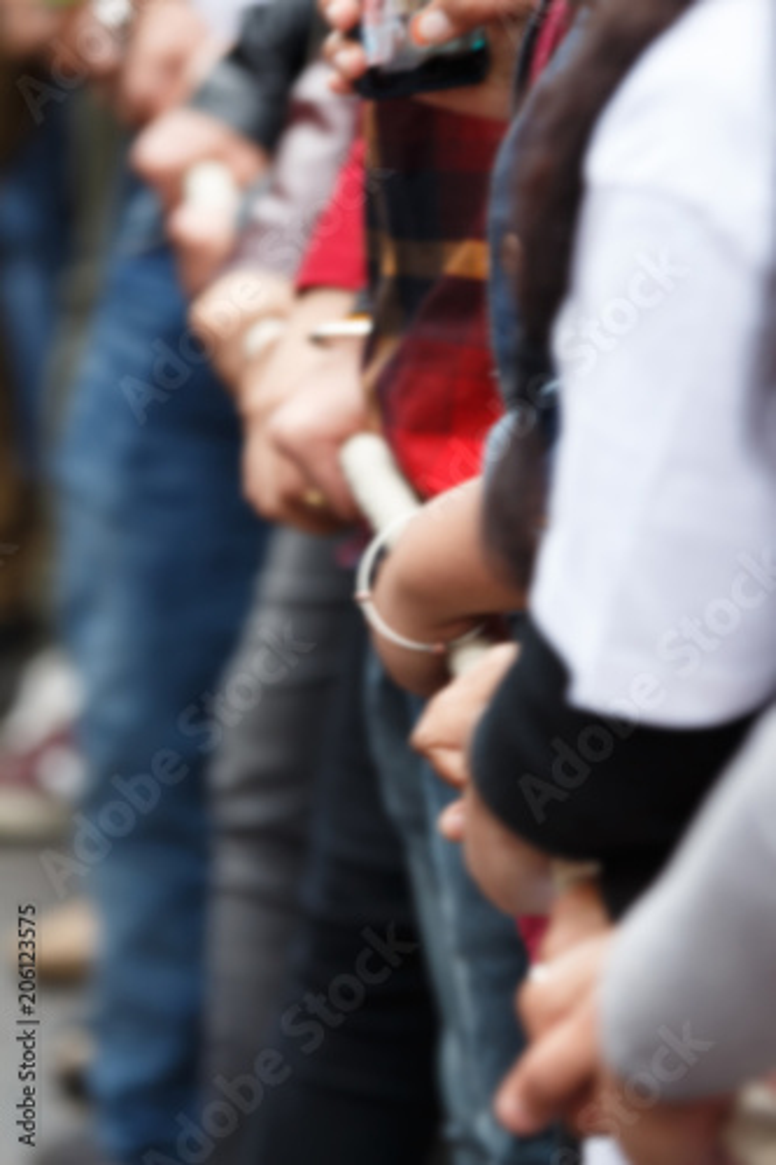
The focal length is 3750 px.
the beaded bracelet at <371, 604> grasp width (cm)	6
lens-to-beaded bracelet at <371, 604> distance (cm)	194
